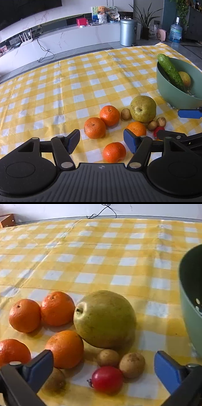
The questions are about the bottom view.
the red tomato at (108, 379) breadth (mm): 32
